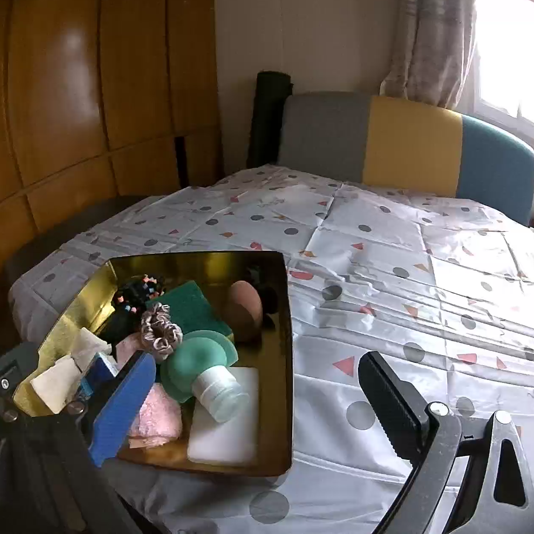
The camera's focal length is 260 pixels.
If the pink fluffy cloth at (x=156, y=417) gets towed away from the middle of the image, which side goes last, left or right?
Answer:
Right
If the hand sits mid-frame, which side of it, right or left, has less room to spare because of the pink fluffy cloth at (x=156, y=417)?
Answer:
Left
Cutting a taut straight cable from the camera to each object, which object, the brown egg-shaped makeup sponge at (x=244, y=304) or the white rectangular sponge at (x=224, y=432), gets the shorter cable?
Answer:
The white rectangular sponge
